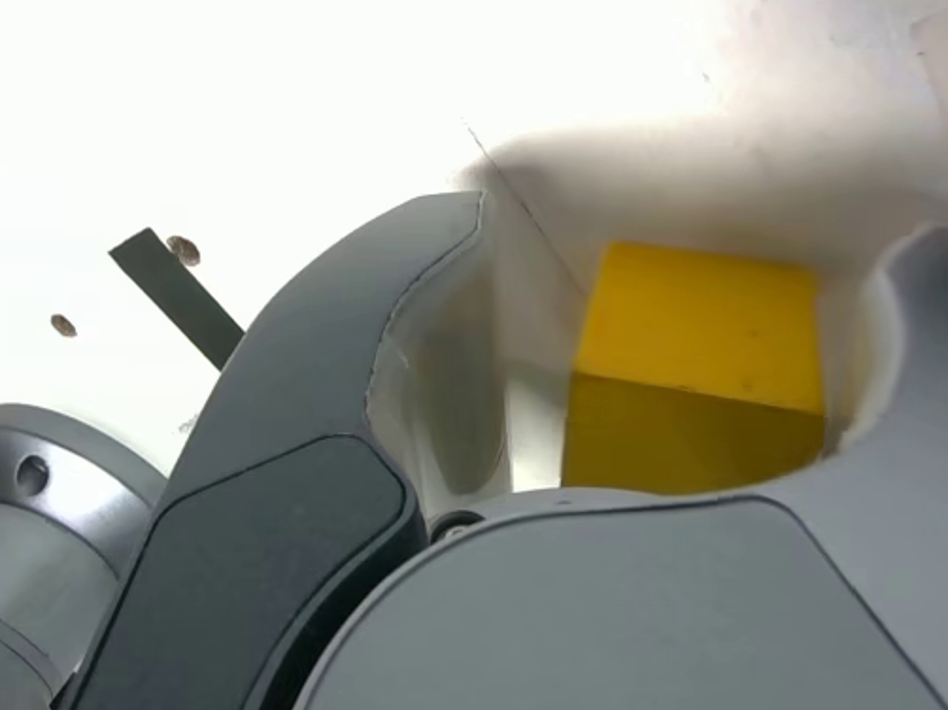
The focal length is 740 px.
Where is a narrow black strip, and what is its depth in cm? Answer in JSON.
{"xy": [144, 257], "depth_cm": 19.3}
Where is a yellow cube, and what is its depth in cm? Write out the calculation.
Position in the image: (699, 374)
Opposite edges: (577, 362), (821, 386)
Size in the image = sqrt((821 - 577)**2 + (386 - 362)**2) = 245 px
True size ~ 3.8 cm
Depth = focal length * true size / size in the image = 740 * 3.8 / 245 = 11.5 cm
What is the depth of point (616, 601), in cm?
5.4
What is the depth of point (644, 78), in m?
0.130
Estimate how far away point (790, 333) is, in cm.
12.5
